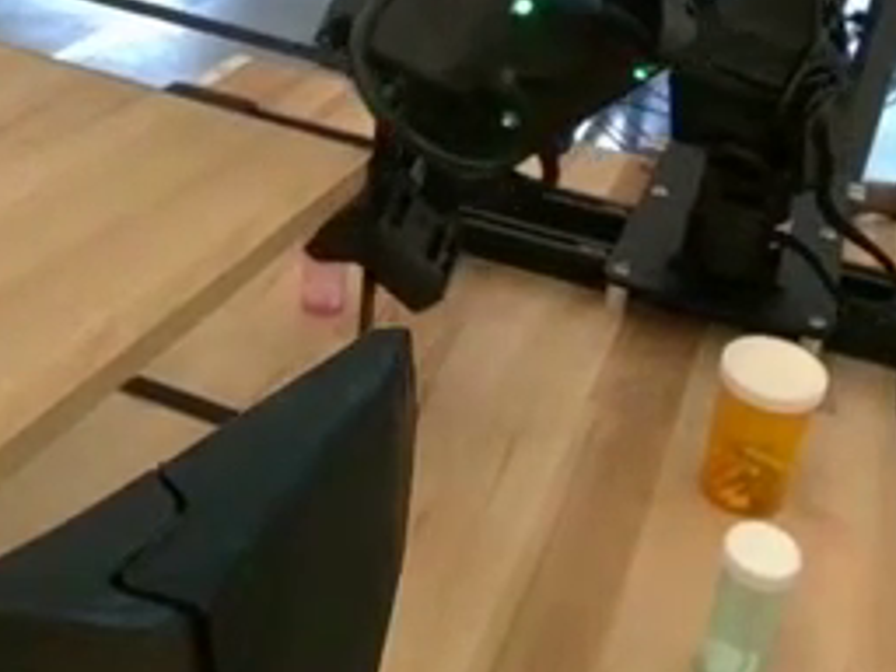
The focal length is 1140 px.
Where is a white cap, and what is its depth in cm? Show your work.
Location: (771, 372)
Edges: (722, 374), (824, 374)
Size in pixels = 824 − 722 = 102 px
Physical size ≈ 4.4 cm
Distance from the camera = focal length × physical size ÷ size in pixels = 1140 × 4.4 ÷ 102 = 49.2 cm
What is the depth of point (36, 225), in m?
0.34
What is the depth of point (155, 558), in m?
0.06
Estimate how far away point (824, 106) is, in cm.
57.7
